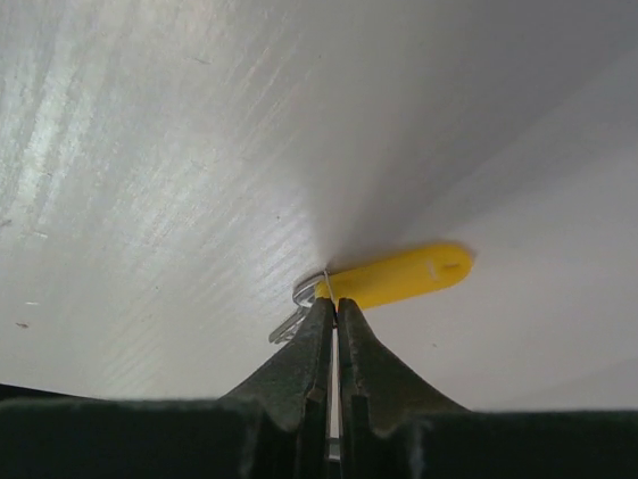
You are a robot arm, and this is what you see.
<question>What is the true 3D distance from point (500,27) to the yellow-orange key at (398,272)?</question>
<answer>7.7 cm</answer>
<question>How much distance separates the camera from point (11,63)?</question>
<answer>9.4 cm</answer>
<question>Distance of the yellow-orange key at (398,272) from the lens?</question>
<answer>14.7 cm</answer>
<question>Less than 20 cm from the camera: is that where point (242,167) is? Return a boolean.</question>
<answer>True</answer>
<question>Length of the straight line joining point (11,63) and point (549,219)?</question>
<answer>13.1 cm</answer>
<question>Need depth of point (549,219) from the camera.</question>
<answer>13.4 cm</answer>
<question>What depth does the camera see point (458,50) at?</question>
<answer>9.2 cm</answer>
